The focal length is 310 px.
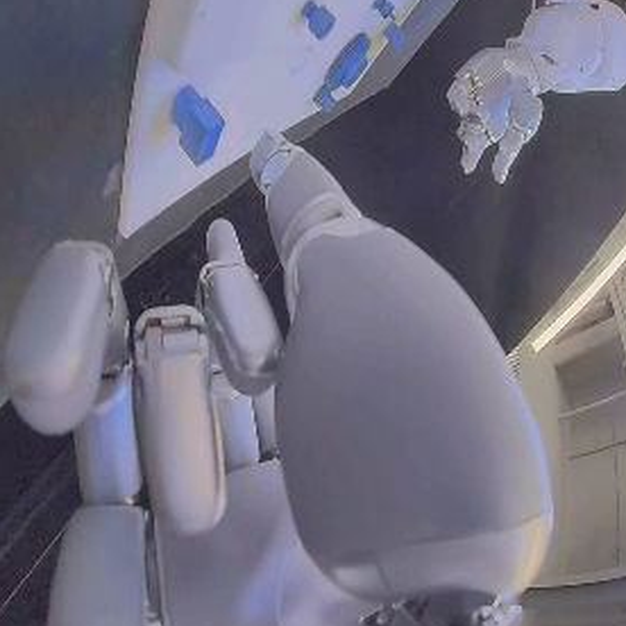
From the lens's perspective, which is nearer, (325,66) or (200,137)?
(200,137)

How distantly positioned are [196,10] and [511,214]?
1254 mm

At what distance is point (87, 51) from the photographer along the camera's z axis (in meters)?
0.068

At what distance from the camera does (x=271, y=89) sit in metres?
0.201

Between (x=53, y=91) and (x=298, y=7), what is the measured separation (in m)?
0.119

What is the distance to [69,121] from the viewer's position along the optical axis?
0.082 m

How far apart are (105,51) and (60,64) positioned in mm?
18

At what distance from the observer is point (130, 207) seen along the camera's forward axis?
0.162 m

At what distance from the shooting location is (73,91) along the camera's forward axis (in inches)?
2.96

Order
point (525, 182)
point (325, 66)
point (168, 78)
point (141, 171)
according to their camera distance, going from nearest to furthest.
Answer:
point (168, 78) → point (141, 171) → point (325, 66) → point (525, 182)

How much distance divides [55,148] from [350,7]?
0.679 feet

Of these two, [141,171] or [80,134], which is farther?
[141,171]

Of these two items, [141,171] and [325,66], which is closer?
[141,171]

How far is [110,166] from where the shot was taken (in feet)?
0.406

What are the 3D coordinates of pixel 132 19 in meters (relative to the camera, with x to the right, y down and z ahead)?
(-0.063, -0.080, 0.074)

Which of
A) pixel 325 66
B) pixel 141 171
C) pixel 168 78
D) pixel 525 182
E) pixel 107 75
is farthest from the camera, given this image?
pixel 525 182

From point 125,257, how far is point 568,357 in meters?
3.453

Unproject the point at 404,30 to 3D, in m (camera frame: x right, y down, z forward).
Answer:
(0.147, -0.352, 0.384)

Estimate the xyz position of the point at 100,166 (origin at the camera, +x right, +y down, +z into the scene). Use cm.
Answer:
(-10.1, -5.3, 11.7)

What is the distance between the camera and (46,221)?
0.347 ft

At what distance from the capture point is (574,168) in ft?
2.929

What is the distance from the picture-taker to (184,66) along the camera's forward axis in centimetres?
9.6
